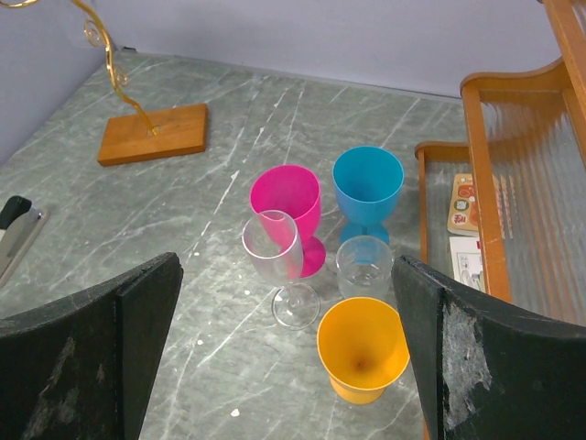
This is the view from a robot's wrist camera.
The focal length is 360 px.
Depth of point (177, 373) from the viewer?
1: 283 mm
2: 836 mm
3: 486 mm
3: 486 mm
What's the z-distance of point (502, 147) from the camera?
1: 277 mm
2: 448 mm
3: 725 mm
2: 448 mm
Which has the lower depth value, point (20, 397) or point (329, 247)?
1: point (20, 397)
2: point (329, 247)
1: point (20, 397)
